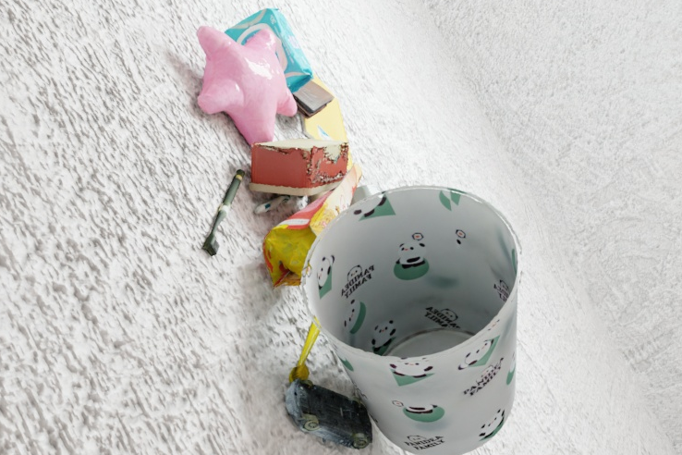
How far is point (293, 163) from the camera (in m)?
1.077
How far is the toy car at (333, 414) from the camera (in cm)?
91.3
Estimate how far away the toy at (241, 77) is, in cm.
111.9
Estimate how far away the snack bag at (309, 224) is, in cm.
105.1
